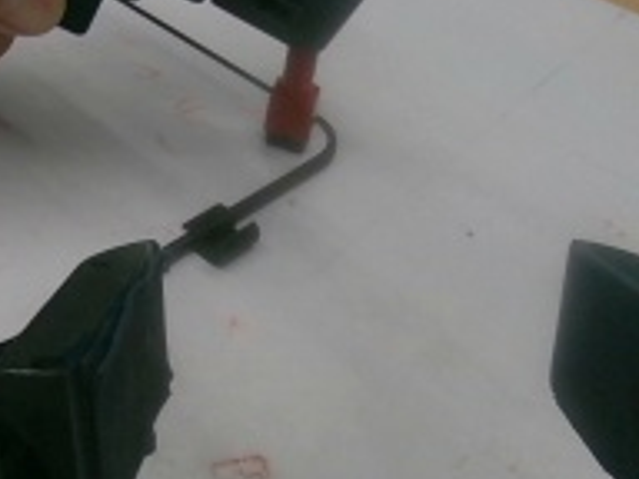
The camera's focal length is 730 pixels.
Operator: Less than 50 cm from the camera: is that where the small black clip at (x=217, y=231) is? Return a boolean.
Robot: true
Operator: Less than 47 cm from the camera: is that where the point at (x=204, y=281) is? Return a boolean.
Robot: true
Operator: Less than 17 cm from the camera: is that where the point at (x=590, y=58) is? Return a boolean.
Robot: false
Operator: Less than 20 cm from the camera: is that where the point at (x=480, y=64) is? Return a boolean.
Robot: false
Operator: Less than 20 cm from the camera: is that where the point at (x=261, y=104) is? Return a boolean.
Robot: false
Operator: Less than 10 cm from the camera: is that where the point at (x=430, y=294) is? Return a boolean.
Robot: false
